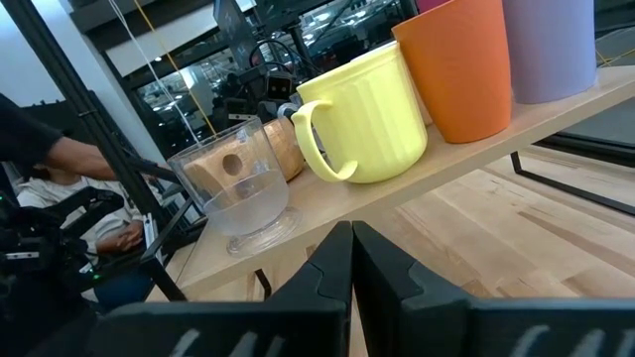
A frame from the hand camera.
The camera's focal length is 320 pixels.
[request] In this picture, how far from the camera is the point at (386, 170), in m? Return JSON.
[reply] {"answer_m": 0.242}
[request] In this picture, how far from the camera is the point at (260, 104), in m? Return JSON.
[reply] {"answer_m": 0.573}
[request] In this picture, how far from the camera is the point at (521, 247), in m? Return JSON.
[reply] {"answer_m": 0.331}
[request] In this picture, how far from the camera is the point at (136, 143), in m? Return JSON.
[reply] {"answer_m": 3.561}
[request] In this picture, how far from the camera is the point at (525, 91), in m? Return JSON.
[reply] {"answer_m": 0.270}
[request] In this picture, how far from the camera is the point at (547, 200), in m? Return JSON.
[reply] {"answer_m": 0.378}
